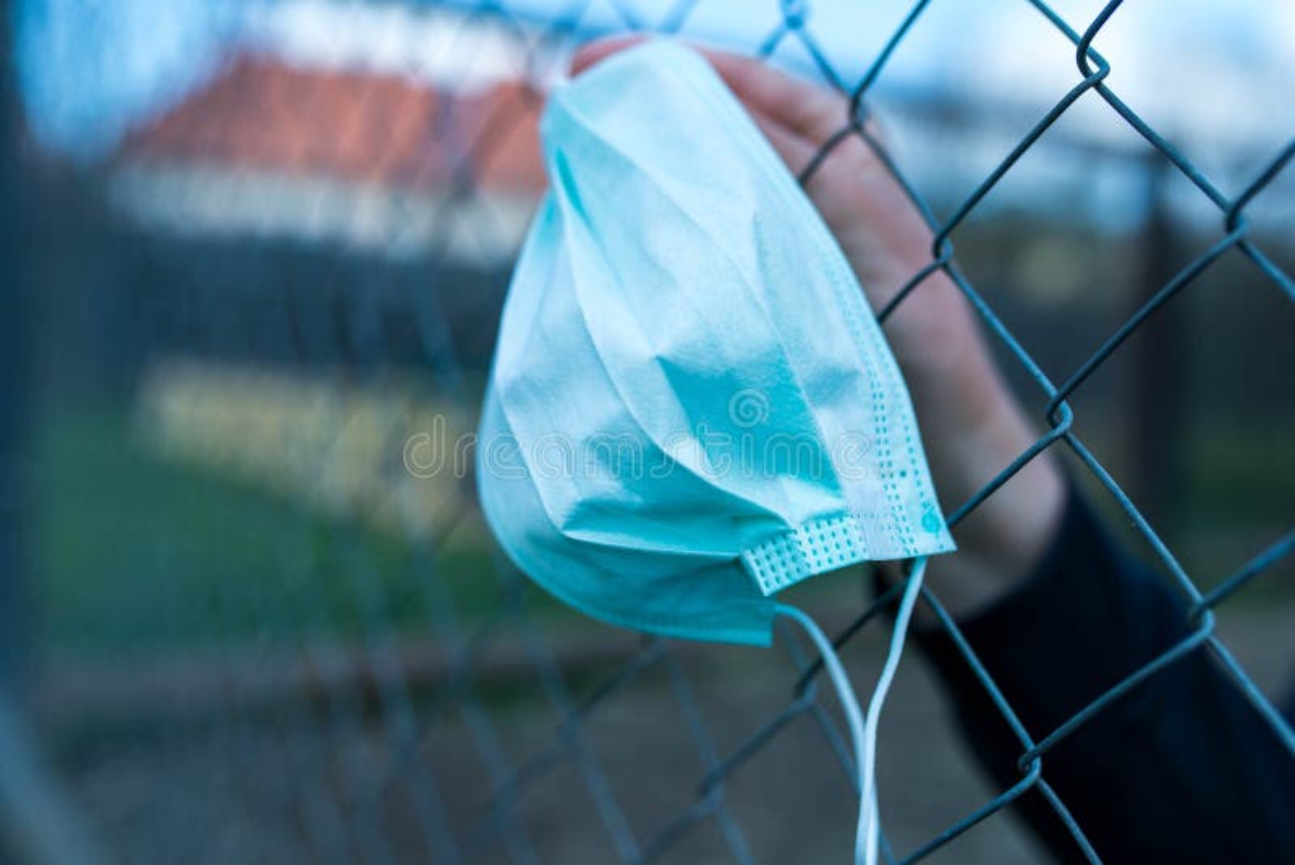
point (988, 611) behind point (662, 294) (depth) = 0.096 m.
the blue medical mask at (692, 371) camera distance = 0.390 m.
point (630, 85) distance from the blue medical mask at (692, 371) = 0.091 m.
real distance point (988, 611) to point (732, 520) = 0.134 m.
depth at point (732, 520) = 0.392 m.
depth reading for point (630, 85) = 0.430 m.
